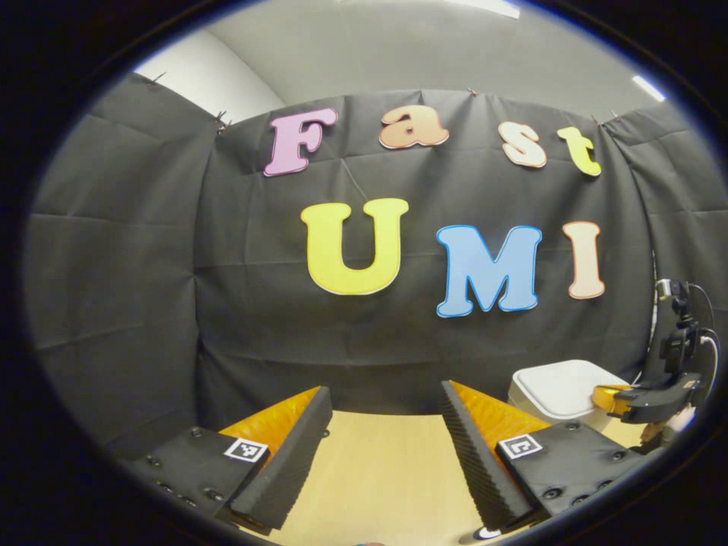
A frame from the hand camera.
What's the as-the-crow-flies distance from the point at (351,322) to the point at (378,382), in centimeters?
25.4
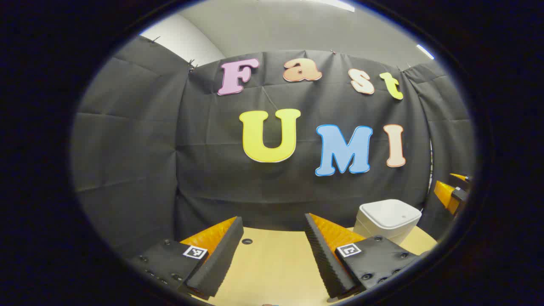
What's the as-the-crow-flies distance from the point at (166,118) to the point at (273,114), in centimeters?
78.9
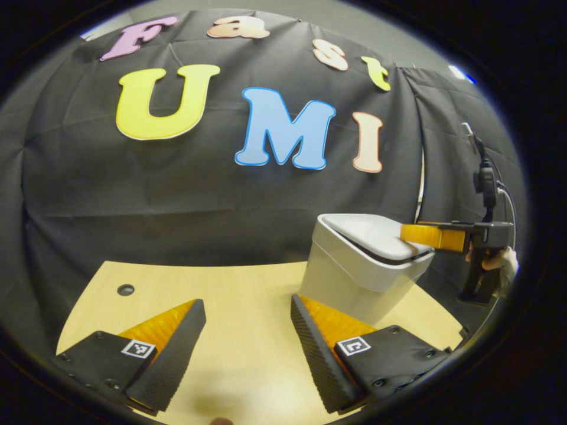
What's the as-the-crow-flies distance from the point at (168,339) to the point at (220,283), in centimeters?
50.2
